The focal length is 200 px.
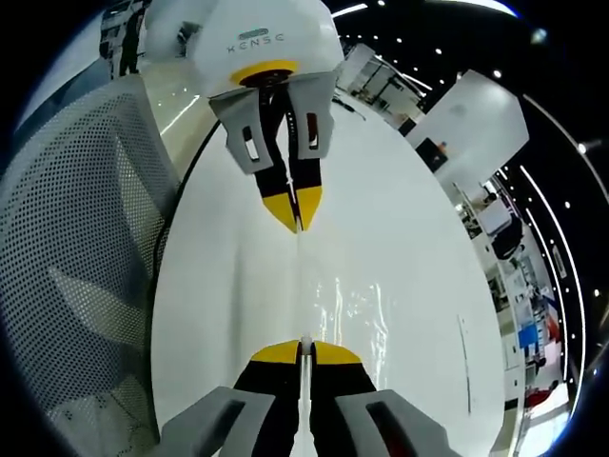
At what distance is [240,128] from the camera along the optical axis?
0.107 meters

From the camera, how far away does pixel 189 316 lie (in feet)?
0.499

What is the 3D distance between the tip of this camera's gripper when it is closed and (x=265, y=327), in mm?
80

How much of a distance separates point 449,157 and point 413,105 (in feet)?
10.248

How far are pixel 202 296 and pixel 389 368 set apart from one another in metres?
0.250

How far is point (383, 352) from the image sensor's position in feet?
0.745

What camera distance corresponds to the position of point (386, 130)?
1.029 meters

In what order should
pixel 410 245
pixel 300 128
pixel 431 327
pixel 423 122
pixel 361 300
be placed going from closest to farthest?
pixel 300 128 < pixel 361 300 < pixel 431 327 < pixel 410 245 < pixel 423 122

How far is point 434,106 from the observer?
1883 millimetres

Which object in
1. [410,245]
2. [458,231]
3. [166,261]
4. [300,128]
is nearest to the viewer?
[300,128]

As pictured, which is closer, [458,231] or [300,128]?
[300,128]

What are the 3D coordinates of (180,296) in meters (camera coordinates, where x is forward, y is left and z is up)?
(0.157, 0.117, -0.051)

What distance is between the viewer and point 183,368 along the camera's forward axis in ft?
0.408

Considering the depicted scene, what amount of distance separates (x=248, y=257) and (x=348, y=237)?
16.2 centimetres

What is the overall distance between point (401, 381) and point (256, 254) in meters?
0.267

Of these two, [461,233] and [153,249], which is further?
[461,233]

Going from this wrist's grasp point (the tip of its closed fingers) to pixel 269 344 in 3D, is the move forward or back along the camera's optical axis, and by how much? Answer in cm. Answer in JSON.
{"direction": "forward", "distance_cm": 4.7}

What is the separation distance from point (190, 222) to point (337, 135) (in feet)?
1.648

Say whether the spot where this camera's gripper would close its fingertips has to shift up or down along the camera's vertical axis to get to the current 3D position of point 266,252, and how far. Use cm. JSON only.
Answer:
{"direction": "up", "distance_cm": 4.4}

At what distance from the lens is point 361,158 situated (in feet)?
1.693

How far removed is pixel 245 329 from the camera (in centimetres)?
17.2

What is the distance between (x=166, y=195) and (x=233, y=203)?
0.300 ft

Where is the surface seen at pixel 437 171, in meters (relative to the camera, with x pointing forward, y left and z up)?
(1.990, -1.638, 0.878)

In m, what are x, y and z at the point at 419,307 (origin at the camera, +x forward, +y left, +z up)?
(0.310, -0.207, -0.117)

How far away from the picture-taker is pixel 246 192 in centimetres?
25.9

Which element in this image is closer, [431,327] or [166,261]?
[166,261]

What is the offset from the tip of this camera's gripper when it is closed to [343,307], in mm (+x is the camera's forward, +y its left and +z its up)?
(109, -35, -26)
